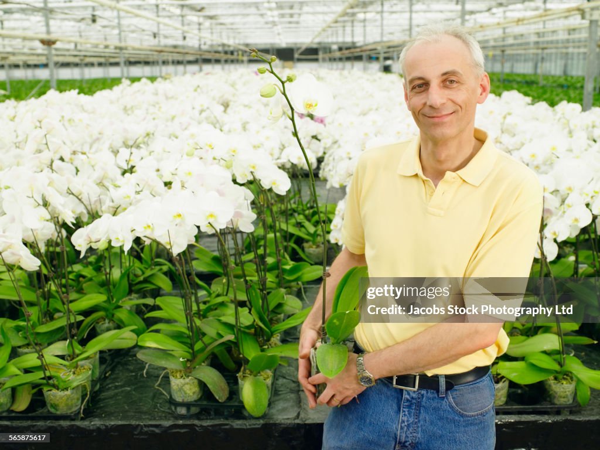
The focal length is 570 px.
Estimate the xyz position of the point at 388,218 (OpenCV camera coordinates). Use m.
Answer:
(0.23, -0.02, 1.47)

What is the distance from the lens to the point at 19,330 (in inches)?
88.1

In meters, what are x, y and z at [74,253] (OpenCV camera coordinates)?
(-1.12, 0.14, 2.85)

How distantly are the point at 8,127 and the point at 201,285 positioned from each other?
77.4 inches

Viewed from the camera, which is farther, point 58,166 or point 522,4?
point 522,4

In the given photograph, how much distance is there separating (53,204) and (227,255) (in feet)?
2.02

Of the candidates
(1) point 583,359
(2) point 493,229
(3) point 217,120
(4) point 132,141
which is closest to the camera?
(2) point 493,229

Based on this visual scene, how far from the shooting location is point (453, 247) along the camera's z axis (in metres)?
1.38

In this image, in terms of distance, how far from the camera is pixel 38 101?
4.67 metres

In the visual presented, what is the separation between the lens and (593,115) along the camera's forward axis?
329 cm

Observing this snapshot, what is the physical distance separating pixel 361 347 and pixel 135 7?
610 inches

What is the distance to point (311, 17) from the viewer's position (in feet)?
72.5

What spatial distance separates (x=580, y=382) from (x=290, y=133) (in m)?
1.98

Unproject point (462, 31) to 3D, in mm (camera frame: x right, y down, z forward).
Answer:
(380, -452, 1341)

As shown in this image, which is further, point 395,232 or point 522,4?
point 522,4

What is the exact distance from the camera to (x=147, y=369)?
2266 millimetres

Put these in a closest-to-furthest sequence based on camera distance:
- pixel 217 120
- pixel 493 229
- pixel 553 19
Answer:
pixel 493 229, pixel 217 120, pixel 553 19

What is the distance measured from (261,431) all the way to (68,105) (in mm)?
3435

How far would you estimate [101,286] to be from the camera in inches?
101

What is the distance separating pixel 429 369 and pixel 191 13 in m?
18.1

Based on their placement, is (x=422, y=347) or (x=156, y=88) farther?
(x=156, y=88)

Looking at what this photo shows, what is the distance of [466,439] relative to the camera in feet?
4.67

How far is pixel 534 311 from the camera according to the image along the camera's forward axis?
2232 mm
